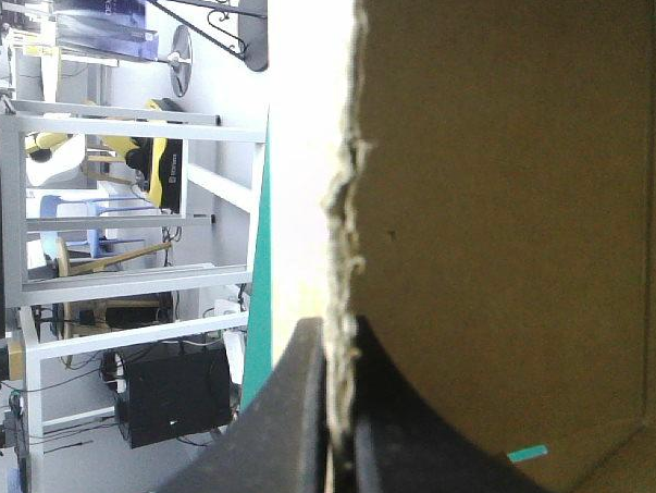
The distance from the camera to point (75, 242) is 3.94 m.
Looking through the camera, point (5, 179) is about 1.71 m away.
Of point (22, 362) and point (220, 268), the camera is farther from point (220, 268).
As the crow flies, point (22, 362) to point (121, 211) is 2.02 m.
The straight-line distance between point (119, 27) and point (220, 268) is 1.12 m.
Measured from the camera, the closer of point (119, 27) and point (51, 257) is point (119, 27).
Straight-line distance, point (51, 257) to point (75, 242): 0.59 m.
